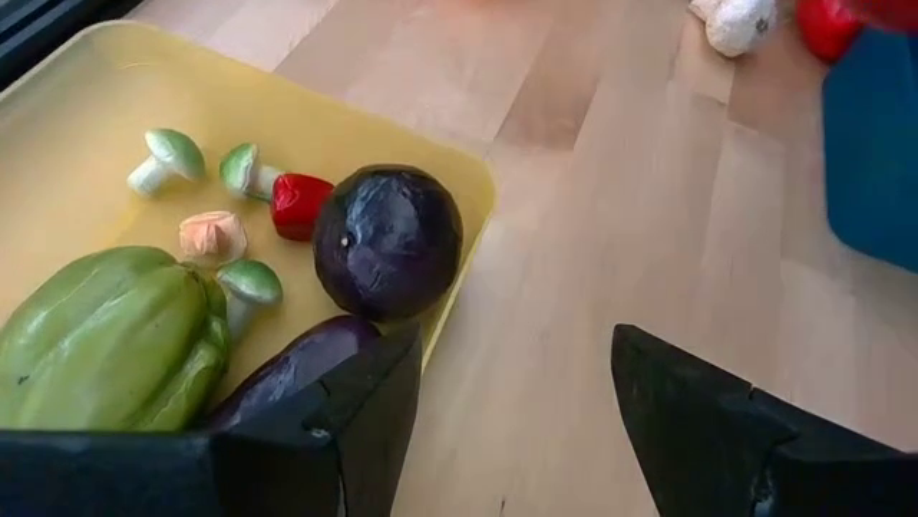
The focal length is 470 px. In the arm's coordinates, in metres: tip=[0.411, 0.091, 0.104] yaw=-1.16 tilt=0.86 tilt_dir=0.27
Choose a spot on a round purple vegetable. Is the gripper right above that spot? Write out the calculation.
Round purple vegetable: at (387, 239)
Spot straight below the gripper: (447, 426)
Error right in the picture ~ -0.030 m
Error up in the picture ~ 0.058 m
Picture right, in the arm's axes = (cos(yaw), sin(yaw)) = (cos(-1.16), sin(-1.16)) = (0.399, -0.917)
Picture up, in the arm's axes = (-sin(yaw), cos(yaw)) = (0.917, 0.399)
Move = error right * picture right + error up * picture up = -0.030 * (0.399, -0.917) + 0.058 * (0.917, 0.399) = (0.041, 0.051) m
Goal = tip + move = (0.411, 0.091) + (0.041, 0.051) = (0.452, 0.142) m
Distance to move = sqrt(0.041**2 + 0.051**2) = 0.065 m
Lined up (within 0.02 m)? 0.065 >= 0.02, so no
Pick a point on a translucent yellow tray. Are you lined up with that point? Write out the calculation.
Translucent yellow tray: at (129, 79)
Spot straight below the gripper: (447, 426)
Error right in the picture ~ -0.184 m
Error up in the picture ~ 0.179 m
Picture right, in the arm's axes = (cos(yaw), sin(yaw)) = (cos(-1.16), sin(-1.16)) = (0.399, -0.917)
Picture up, in the arm's axes = (-sin(yaw), cos(yaw)) = (0.917, 0.399)
Move = error right * picture right + error up * picture up = -0.184 * (0.399, -0.917) + 0.179 * (0.917, 0.399) = (0.091, 0.240) m
Goal = tip + move = (0.411, 0.091) + (0.091, 0.240) = (0.502, 0.331) m
Distance to move = sqrt(0.091**2 + 0.240**2) = 0.257 m
Lined up (within 0.02 m)? 0.257 >= 0.02, so no
